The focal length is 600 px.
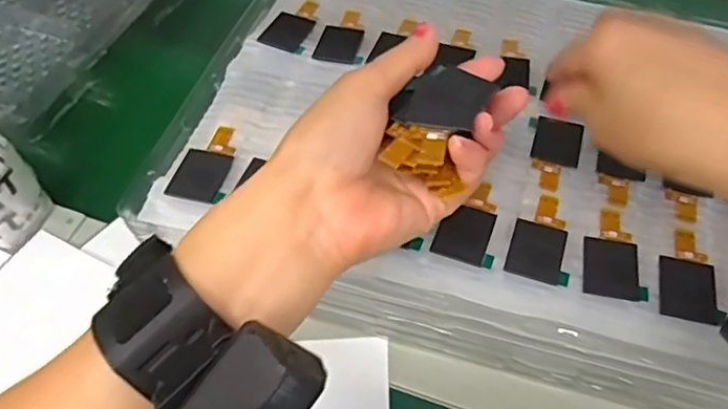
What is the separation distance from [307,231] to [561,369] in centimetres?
18.8

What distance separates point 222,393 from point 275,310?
0.138 ft

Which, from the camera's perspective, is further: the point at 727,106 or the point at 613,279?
the point at 613,279

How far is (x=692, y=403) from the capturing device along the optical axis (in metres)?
0.312

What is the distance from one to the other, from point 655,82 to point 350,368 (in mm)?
234

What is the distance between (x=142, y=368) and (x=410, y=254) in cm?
14.4

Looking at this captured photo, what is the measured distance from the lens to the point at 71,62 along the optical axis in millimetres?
494

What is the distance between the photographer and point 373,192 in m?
0.246

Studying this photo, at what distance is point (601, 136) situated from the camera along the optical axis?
253 millimetres

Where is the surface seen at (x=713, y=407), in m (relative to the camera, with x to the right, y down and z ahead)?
(0.191, 0.111, 0.315)

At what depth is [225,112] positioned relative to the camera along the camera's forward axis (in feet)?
1.247

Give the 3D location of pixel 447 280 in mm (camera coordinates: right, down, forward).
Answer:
(44, 39, 310)

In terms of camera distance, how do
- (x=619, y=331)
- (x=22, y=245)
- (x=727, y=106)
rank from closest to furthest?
1. (x=727, y=106)
2. (x=619, y=331)
3. (x=22, y=245)

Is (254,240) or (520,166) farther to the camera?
(520,166)

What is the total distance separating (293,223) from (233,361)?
54 mm

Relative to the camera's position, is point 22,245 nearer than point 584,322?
No

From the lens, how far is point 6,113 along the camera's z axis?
0.457 meters

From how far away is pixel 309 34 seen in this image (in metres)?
0.411

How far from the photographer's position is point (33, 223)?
1.404 feet

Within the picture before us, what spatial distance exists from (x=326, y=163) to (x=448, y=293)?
0.371 ft

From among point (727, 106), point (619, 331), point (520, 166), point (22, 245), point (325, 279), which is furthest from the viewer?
point (22, 245)

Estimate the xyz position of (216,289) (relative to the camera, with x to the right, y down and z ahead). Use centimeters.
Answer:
(-5.2, 3.0, 22.5)

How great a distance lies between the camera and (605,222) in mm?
313
